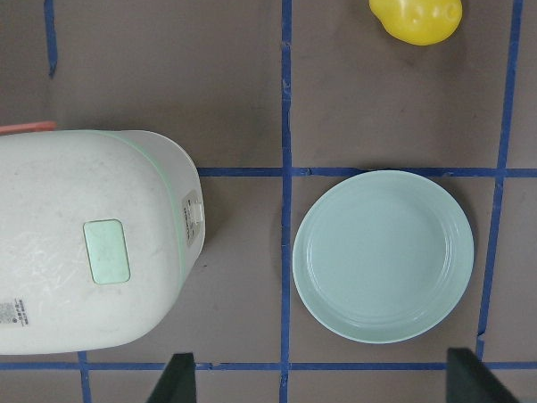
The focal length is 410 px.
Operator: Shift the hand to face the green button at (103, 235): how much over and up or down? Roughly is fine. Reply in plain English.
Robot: Aligning the claw with the green button at (103, 235) in the gripper frame takes 137 mm left and 30 mm up.
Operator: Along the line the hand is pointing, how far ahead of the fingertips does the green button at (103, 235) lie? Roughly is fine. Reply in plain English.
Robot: The green button at (103, 235) lies ahead of the gripper tips, along the gripper axis, by 124 mm.
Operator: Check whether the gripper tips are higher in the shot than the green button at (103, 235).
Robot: No.
